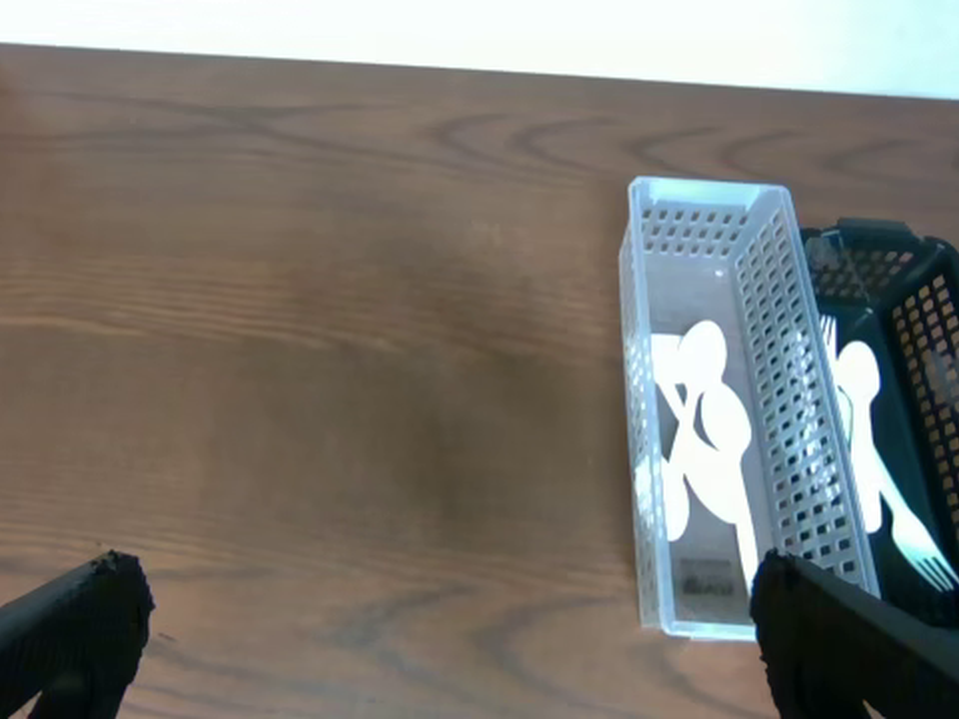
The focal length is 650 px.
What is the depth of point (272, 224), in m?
0.599
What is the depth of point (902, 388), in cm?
51.7
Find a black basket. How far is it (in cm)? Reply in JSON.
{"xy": [890, 278], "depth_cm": 52.3}
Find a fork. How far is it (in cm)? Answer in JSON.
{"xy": [912, 538], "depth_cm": 46.4}
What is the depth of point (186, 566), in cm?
46.2
